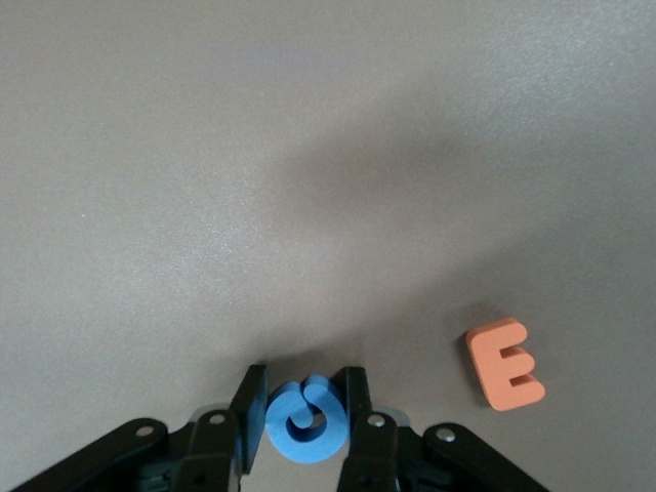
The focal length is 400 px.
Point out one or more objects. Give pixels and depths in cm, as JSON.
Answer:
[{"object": "blue letter", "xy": [303, 420], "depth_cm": 14.8}]

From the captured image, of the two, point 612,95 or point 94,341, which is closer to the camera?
point 612,95

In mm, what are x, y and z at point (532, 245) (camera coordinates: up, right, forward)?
(2, 75, 148)

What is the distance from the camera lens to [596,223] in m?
0.145

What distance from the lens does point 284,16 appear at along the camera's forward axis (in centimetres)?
14.3

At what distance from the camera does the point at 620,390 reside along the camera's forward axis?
0.499 ft

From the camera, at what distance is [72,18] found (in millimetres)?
147

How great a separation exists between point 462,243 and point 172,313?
0.116 meters

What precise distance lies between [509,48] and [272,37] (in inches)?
3.36

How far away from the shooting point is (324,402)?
0.145 meters

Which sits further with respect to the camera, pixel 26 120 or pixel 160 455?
pixel 26 120

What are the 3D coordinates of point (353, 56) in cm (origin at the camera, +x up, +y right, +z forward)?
(7.0, 0.8, 14.3)

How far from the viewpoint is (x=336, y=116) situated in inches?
5.75

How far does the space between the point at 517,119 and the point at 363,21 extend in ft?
0.216

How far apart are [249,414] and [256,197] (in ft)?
0.252

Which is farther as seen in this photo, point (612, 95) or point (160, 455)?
point (612, 95)

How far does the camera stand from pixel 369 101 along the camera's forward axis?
145 mm

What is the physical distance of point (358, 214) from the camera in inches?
5.89
